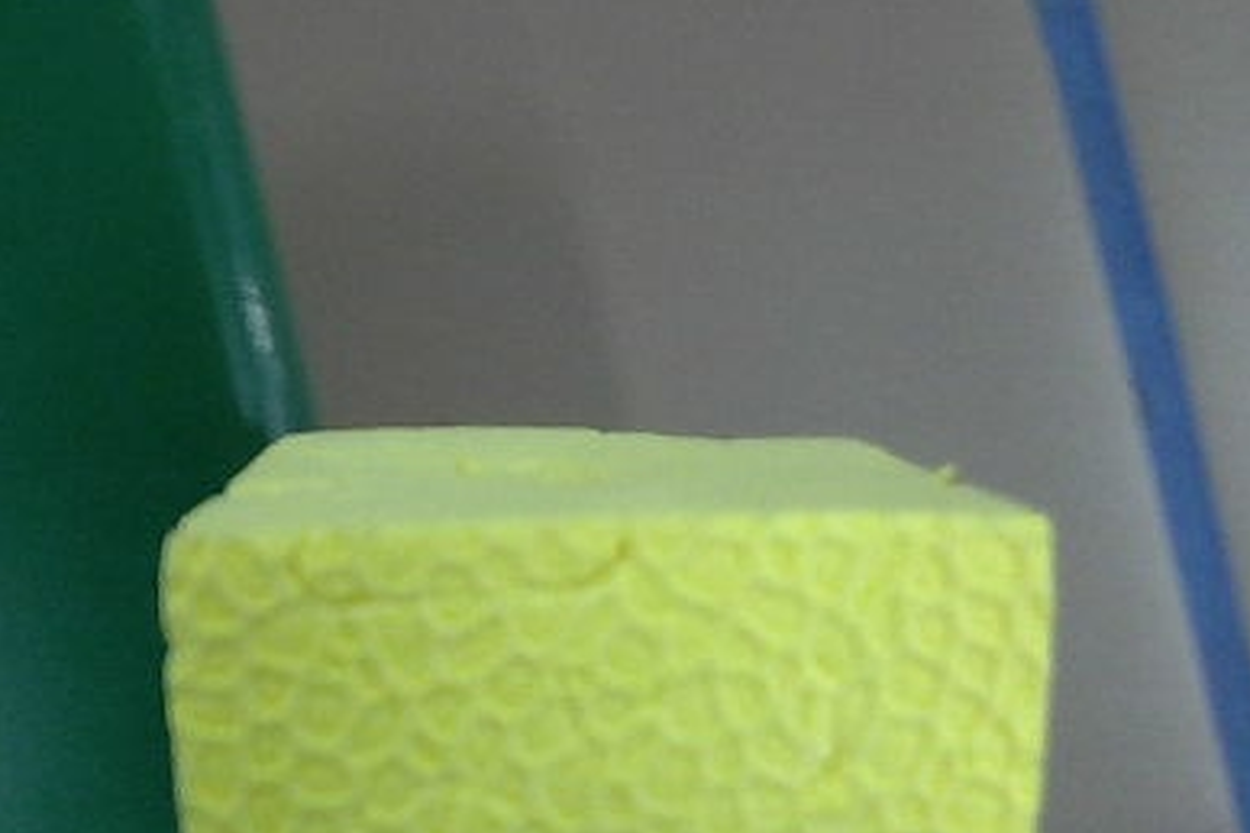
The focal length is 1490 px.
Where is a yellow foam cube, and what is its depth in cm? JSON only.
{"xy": [608, 760], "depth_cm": 10.5}
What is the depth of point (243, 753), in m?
0.105
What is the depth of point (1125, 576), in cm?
27.1
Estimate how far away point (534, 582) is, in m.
0.103
